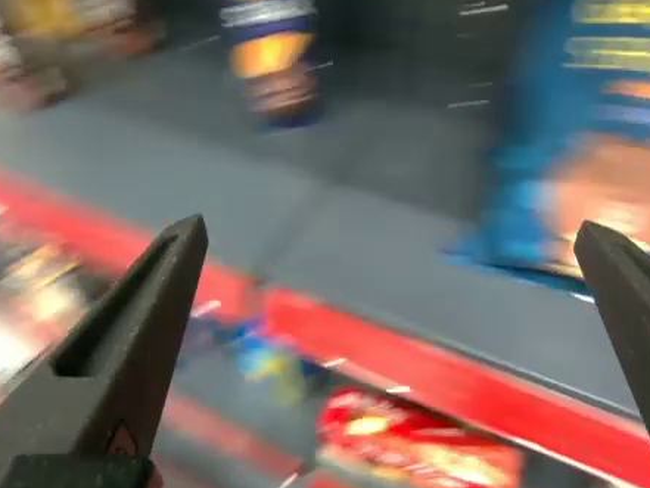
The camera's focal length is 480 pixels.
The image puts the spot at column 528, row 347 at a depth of 0.316 m.
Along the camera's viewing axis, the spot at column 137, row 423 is 0.087 m out.
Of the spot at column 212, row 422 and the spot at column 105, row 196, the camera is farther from the spot at column 212, row 422.
